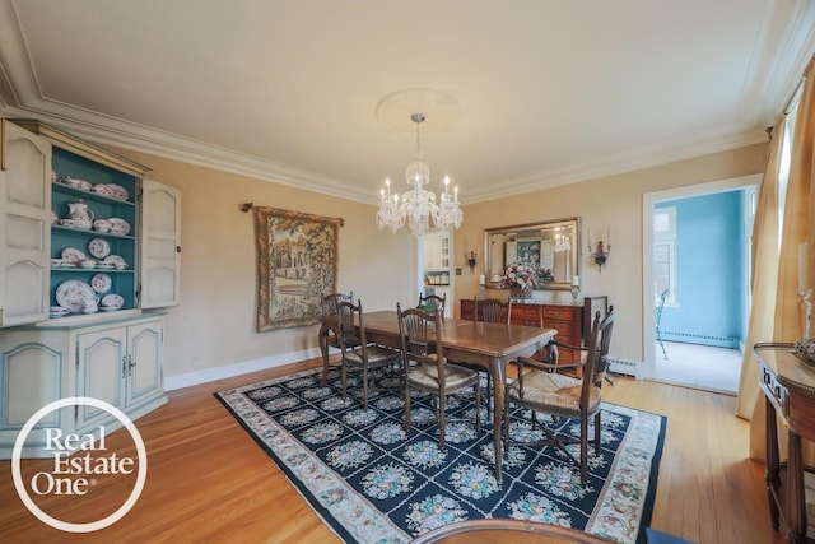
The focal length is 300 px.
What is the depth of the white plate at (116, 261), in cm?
273.2
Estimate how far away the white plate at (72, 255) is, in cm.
253.5
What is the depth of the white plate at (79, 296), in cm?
254.1
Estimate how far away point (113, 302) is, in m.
2.726
